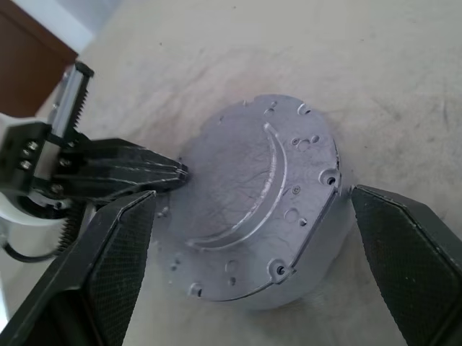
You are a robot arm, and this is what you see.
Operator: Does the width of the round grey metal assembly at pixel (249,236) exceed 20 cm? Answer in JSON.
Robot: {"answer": false}
